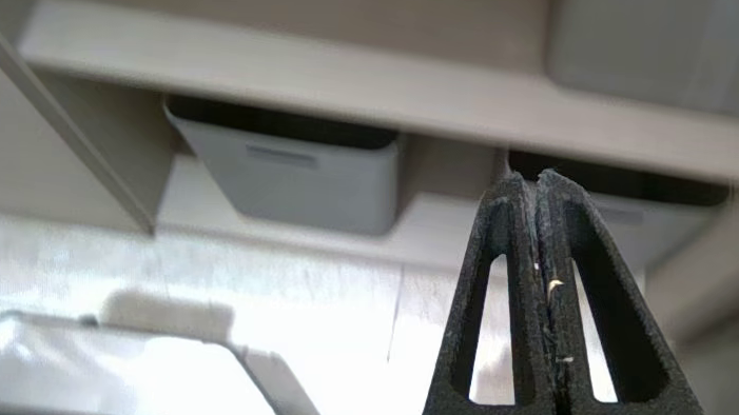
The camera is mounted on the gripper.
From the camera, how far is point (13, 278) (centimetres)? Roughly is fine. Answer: ~104 centimetres
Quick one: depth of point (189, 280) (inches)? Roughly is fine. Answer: ~41 inches
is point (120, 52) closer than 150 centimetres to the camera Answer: yes
